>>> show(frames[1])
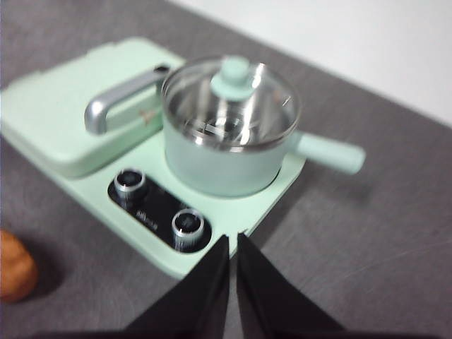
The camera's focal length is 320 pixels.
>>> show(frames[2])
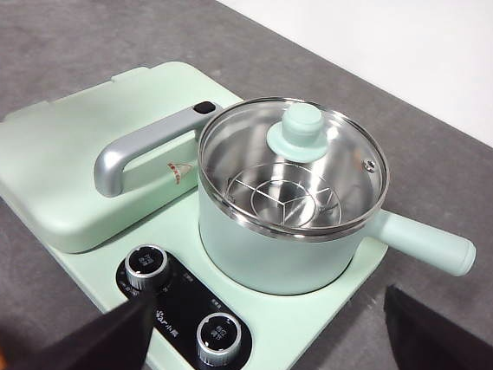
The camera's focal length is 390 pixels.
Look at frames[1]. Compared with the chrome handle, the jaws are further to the right in the image.
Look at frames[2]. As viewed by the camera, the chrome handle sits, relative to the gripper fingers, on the left.
